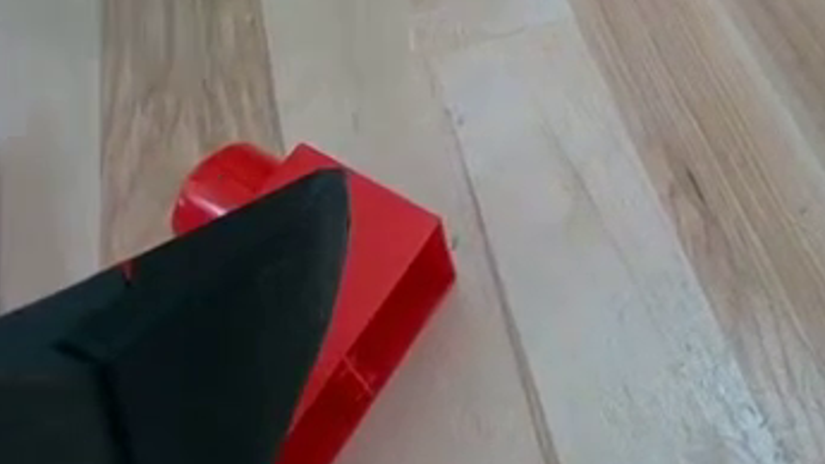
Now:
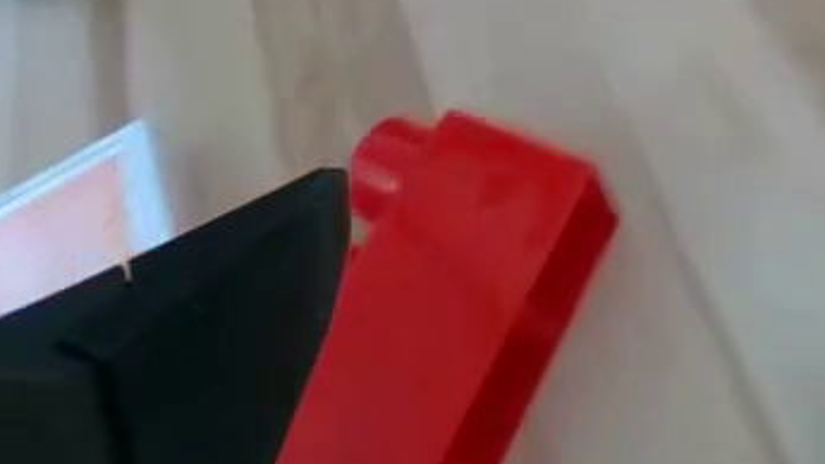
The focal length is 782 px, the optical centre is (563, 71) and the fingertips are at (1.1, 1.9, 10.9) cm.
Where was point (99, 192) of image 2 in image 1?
out of view
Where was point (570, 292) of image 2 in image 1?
[395, 349]
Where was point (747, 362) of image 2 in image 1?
[559, 434]
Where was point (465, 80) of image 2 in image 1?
[317, 118]
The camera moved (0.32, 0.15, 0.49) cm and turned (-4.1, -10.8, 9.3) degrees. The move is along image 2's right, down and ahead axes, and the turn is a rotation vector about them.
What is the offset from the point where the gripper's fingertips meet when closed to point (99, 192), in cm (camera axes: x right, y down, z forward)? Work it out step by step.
Same point in image 1: out of view, so can't triangulate
Depth by eye ≈ 20.1 cm
Right of the camera = (x - centre x) × depth / focal length = (99 - 563) × 20.1 / 782 = -11.9 cm
Down from the camera = (y - centre y) × depth / focal length = (192 - 71) × 20.1 / 782 = 3.1 cm
Offset = (right, down, depth) - fingertips = (-11.9, 3.1, 20.1) - (1.1, 1.9, 10.9) = (-13.0, 1.2, 9.2) cm
Between the fingers? no
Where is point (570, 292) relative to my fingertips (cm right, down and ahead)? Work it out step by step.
Same point in image 1: (395, 349)
Lens distortion: small, but the shift is too small to rely on once the turn is undone
Depth by eye ≈ 16.8 cm
Right of the camera = (x - centre x) × depth / focal length = (570 - 563) × 16.8 / 782 = 0.2 cm
Down from the camera = (y - centre y) × depth / focal length = (292 - 71) × 16.8 / 782 = 4.7 cm
Offset = (right, down, depth) - fingertips = (0.2, 4.7, 16.8) - (1.1, 1.9, 10.9) = (-0.9, 2.8, 5.9) cm
Between the fingers? no
